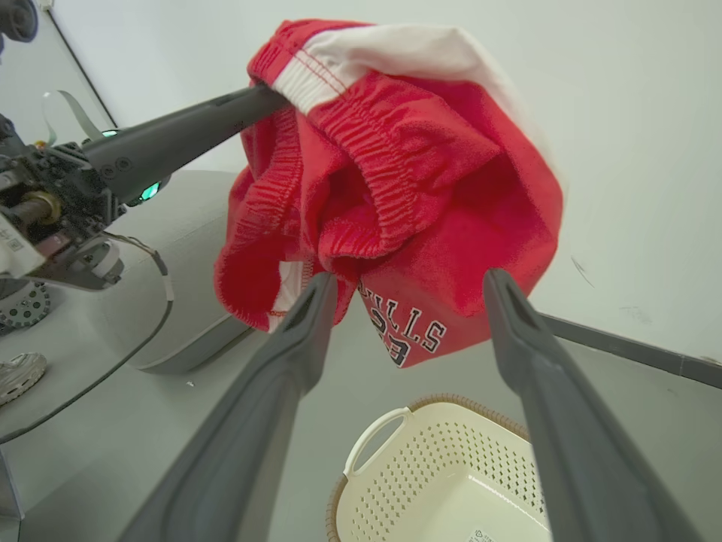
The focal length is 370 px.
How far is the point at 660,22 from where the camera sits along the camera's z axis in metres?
0.345

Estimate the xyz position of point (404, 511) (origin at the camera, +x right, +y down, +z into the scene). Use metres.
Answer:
(0.052, 0.285, 0.441)

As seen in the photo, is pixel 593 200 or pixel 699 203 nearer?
pixel 699 203

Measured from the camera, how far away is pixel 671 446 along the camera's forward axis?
1.628 feet

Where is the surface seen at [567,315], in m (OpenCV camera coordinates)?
(0.375, 0.081, 0.654)

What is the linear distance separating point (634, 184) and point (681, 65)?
142mm

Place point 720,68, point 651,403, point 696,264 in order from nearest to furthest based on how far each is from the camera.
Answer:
1. point 720,68
2. point 696,264
3. point 651,403

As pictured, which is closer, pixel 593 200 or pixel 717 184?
pixel 717 184

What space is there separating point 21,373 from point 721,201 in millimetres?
1423

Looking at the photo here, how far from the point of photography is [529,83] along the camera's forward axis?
486 millimetres

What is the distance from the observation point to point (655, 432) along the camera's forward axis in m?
0.523

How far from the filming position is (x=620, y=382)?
0.612 m

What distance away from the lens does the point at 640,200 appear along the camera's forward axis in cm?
45.2

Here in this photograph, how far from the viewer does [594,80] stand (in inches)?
16.62

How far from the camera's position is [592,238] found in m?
0.534

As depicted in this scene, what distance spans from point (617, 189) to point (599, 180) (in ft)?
0.084

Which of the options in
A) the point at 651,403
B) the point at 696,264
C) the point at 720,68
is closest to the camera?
the point at 720,68

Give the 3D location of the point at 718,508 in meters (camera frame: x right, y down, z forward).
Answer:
(0.440, 0.294, 0.414)

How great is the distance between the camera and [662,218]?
1.452ft

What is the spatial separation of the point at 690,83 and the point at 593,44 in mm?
113

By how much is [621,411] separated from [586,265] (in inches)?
9.50

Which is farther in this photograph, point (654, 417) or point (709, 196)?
point (654, 417)

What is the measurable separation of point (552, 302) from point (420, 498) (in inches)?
16.12
